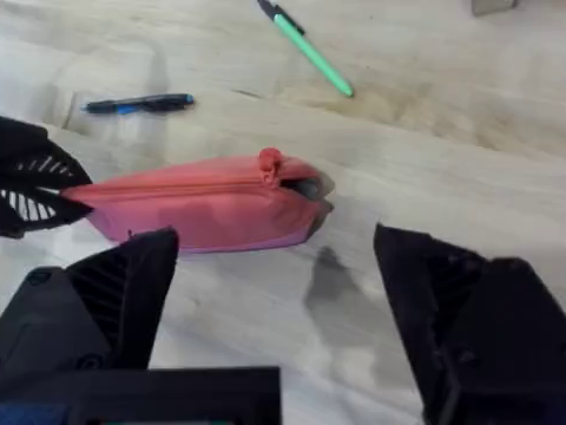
Operator: distance pixel (48,70) and the bag near (204,201)
[A] 33 cm [B] 15 cm [C] 157 cm [D] 72 cm
Robot: A
Operator: please estimate depth for pixel (305,377)
[A] 68 cm [B] 38 cm [C] 21 cm
Robot: B
Operator: What is the depth value of the bag near (204,201)?
[A] 33 cm [B] 10 cm [C] 18 cm [D] 60 cm
Robot: A
Operator: Find the distance between pixel (433,210) and the camera.
[A] 23 cm [B] 36 cm [C] 15 cm [D] 56 cm
Robot: B
Operator: How far off is the black pen near (140,104) from whoever took this picture?
[A] 77 cm [B] 46 cm
Robot: B
